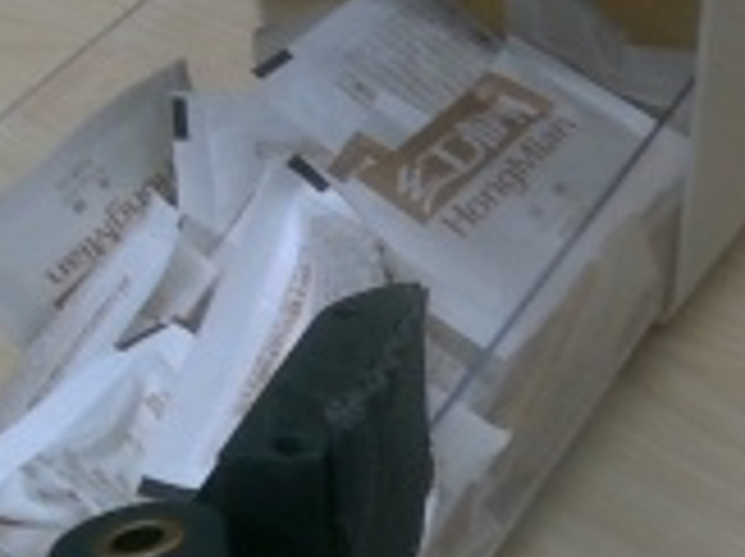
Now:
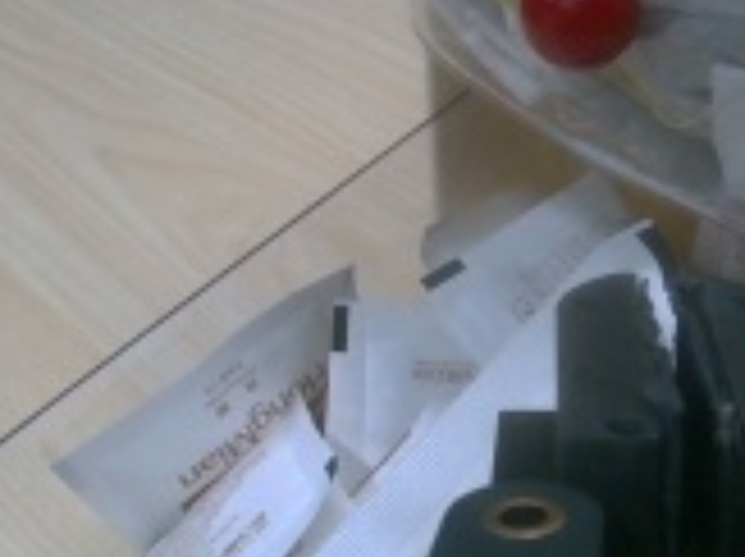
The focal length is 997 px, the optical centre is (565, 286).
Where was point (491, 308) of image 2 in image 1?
[322, 88]
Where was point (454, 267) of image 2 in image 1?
[282, 56]
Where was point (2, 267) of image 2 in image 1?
out of view
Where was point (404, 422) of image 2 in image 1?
[250, 190]
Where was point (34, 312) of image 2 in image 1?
out of view
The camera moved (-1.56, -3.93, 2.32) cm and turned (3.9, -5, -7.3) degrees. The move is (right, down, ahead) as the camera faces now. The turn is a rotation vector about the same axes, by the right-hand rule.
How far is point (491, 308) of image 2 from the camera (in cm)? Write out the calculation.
In image 1: (322, 88)
Lens distortion: small
Corrected for the turn = (322, 88) rotated by (-3.9, 5, 7.3) degrees = (437, 137)
Disparity in y = 137 - 308 = -171 px
Pixels from centre = 137 - 286 = -149 px
Depth = (focal length × move down - pixels from centre × move ahead) / disparity = (997 × (-3.93) - (-149) × 2.32) / (-171) = (-3918.21 - (-345.68)) / (-171) = -3572.53 / (-171) = 20.9 cm
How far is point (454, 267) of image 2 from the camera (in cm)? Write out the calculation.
In image 1: (282, 56)
Lens distortion: small
Corrected for the turn = (282, 56) rotated by (-3.9, 5, 7.3) degrees = (403, 103)
Disparity in y = 103 - 267 = -164 px
Pixels from centre = 103 - 286 = -183 px
Depth = (focal length × move down - pixels from centre × move ahead) / disparity = (997 × (-3.93) - (-183) × 2.32) / (-164) = (-3918.21 - (-424.56)) / (-164) = -3493.65 / (-164) = 21.3 cm
